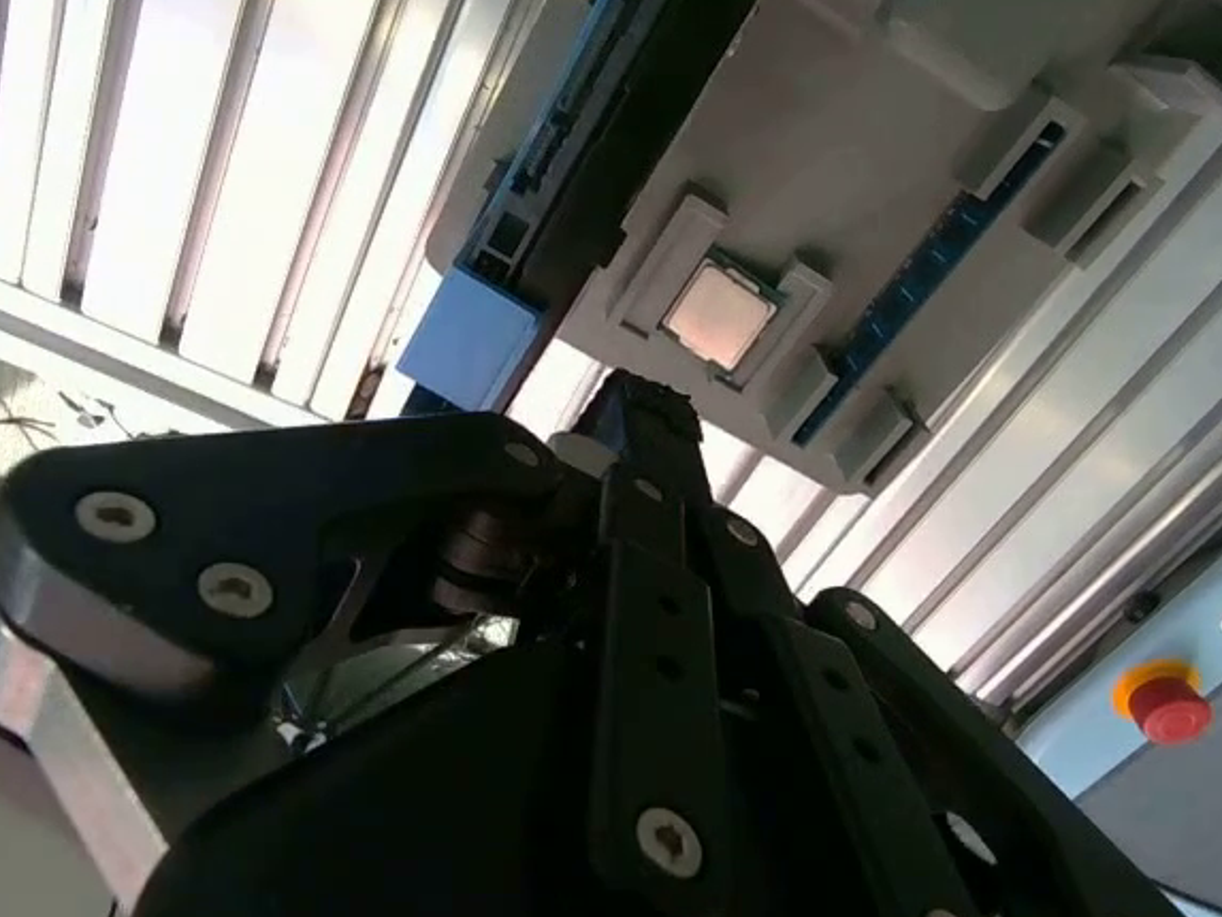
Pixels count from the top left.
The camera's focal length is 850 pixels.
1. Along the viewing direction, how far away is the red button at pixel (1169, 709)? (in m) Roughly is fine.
Approx. 0.36 meters.
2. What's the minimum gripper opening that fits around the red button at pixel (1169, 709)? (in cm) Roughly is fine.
Approx. 3 centimeters.
